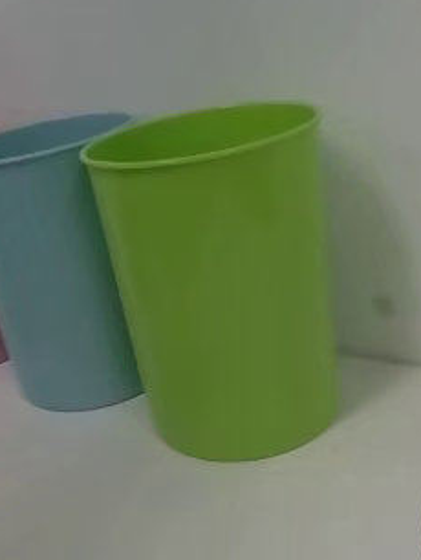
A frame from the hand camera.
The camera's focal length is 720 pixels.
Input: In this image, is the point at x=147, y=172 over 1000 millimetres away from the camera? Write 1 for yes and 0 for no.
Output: 0
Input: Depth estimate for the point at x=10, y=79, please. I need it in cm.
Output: roughly 70.8 centimetres
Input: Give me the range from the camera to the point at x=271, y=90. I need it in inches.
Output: roughly 22.4 inches
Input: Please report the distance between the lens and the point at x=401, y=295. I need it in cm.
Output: roughly 58.6 centimetres
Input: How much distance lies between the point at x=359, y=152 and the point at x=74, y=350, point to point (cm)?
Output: roughly 27.2 centimetres
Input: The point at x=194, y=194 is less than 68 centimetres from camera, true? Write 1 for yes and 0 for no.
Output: 1
